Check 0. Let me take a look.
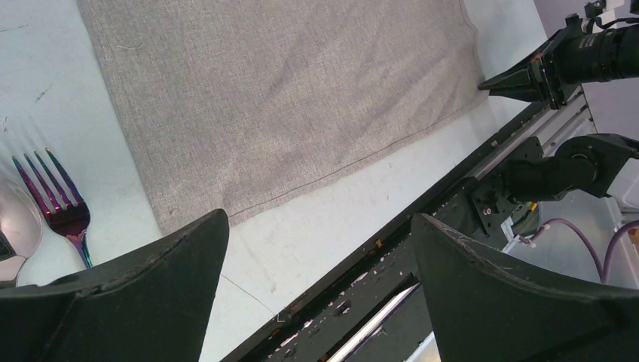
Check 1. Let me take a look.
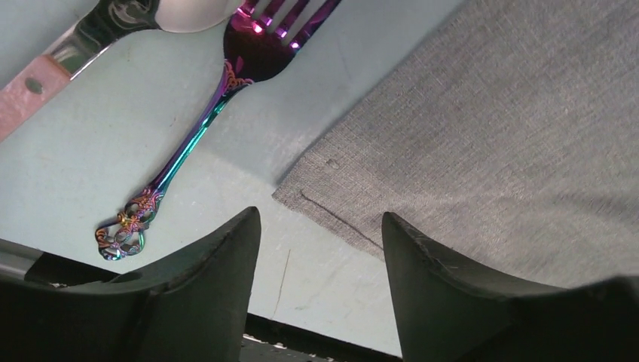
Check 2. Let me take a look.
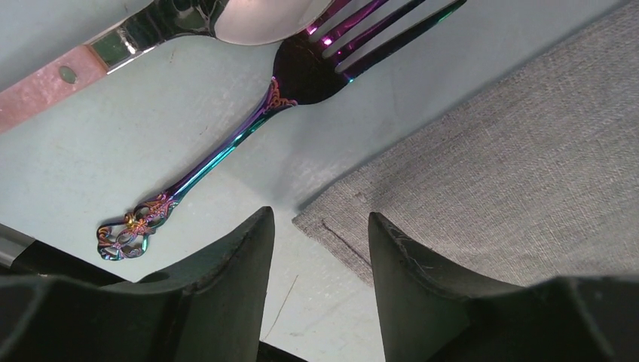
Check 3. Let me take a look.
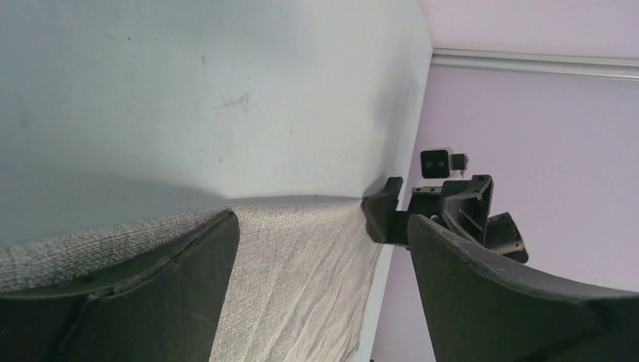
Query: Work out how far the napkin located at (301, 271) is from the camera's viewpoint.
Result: Looks like 24cm.
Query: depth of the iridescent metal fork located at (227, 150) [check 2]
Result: Looks like 14cm.
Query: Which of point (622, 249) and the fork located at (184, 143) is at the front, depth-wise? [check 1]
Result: Pretty sure it's the fork located at (184, 143).
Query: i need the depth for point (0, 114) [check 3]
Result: Maybe 7cm.
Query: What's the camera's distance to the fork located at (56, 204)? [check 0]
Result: The depth is 24cm.
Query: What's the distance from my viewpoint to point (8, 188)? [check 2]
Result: 16cm, roughly.
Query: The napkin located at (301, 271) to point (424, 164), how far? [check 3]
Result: Somewhere around 28cm.
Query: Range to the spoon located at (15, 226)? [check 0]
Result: 23cm, roughly.
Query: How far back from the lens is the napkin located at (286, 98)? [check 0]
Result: Roughly 34cm.
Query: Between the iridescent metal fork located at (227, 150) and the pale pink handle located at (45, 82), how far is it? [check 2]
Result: Looks like 7cm.
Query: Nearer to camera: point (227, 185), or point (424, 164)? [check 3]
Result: The nearer one is point (227, 185).
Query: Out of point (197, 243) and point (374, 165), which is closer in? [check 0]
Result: That would be point (197, 243).
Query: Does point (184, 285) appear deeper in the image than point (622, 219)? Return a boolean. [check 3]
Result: False
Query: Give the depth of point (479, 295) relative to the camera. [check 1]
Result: I'd estimate 6cm.
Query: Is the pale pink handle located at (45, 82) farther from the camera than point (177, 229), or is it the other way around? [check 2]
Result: Point (177, 229), I'd say.
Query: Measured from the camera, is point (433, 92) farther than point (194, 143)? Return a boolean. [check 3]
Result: True
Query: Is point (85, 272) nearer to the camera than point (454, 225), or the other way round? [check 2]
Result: Looks like point (454, 225).
